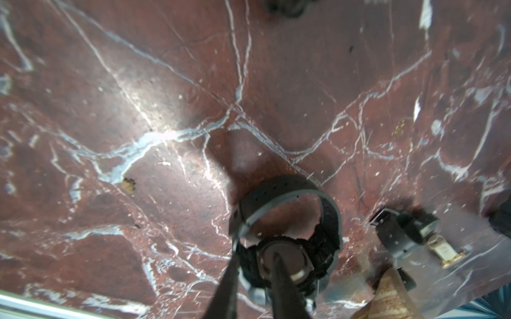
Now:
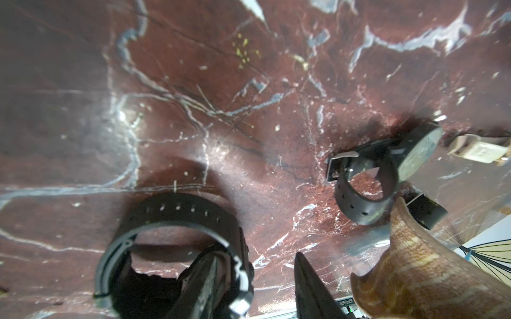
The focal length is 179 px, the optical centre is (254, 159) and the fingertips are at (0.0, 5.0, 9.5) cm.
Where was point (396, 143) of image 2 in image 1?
[416, 217]
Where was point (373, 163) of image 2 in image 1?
[399, 225]
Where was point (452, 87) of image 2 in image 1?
[447, 200]
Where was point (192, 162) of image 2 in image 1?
[331, 166]
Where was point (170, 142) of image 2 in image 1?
[335, 149]
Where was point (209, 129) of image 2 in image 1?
[355, 154]
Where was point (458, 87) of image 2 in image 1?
[449, 202]
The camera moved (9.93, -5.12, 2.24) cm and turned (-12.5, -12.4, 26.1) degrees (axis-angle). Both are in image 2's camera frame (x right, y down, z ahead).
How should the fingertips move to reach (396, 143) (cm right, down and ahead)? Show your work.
In image 1: (416, 217)
Lens distortion: small
Corrected for the turn = (416, 217) rotated by (12.5, 12.4, -26.1) degrees = (507, 80)
Disparity in x = 507 - 396 = 111 px
Pixels from centre = 507 - 254 = 253 px
Depth = (focal length * move right - pixels from centre * move ahead) / disparity = (179 * 9.93 - 253 * 2.24) / 111 = (1777.47 - 566.72) / 111 = 1210.75 / 111 = 10.9 cm
Right of the camera = (x - centre x) * depth / focal length = (396 - 254) * 10.9 / 179 = 8.6 cm
Down from the camera = (y - centre y) * depth / focal length = (143 - 159) * 10.9 / 179 = -1.0 cm
From the fingertips = (right, down, depth) - fingertips = (8.6, -1.0, 10.9) - (0.0, 5.0, 9.5) = (8.6, -6.0, 1.4) cm
If I closed now, would that point be between the fingertips? no
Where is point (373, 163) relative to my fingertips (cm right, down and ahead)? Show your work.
In image 1: (399, 225)
Lens distortion: small
Corrected for the turn = (399, 225) rotated by (12.5, 12.4, -26.1) degrees = (484, 100)
Disparity in x = 484 - 373 = 111 px
Pixels from centre = 484 - 254 = 230 px
Depth = (focal length * move right - pixels from centre * move ahead) / disparity = (179 * 9.93 - 230 * 2.24) / 111 = (1777.47 - 515.2) / 111 = 1262.27 / 111 = 11.4 cm
Right of the camera = (x - centre x) * depth / focal length = (373 - 254) * 11.4 / 179 = 7.6 cm
Down from the camera = (y - centre y) * depth / focal length = (163 - 159) * 11.4 / 179 = 0.3 cm
From the fingertips = (right, down, depth) - fingertips = (7.6, 0.3, 11.4) - (0.0, 5.0, 9.5) = (7.6, -4.7, 1.9) cm
If I closed now, would that point be between the fingertips? no
